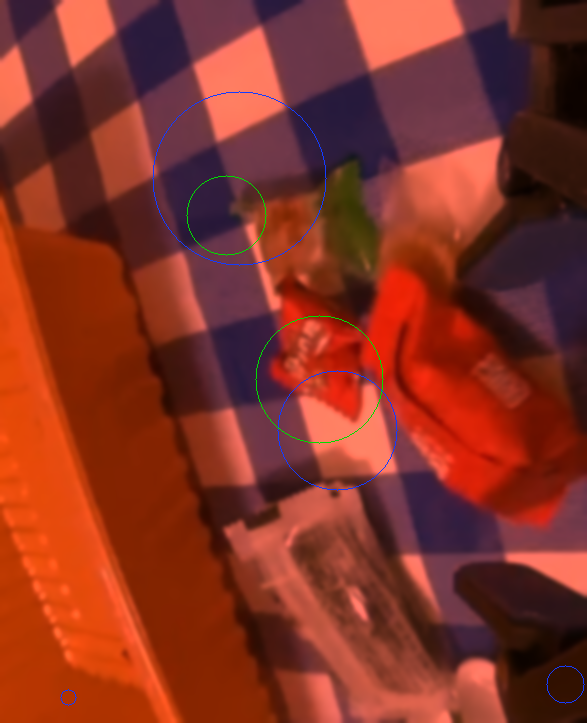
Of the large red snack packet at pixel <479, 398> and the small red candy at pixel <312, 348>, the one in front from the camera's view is the large red snack packet.
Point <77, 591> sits 34.0 centimeters from the camera.
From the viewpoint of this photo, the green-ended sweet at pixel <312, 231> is 18.3 centimeters away.
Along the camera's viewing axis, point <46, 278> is 20.9 centimeters out.
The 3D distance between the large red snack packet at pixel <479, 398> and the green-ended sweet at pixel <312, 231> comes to 6.2 centimeters.
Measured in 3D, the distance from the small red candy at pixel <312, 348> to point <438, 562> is 7.6 centimeters.
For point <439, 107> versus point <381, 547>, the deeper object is point <381, 547>.
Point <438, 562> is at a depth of 20.6 centimeters.
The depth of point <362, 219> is 18.4 centimeters.
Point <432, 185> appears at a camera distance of 17.5 centimeters.
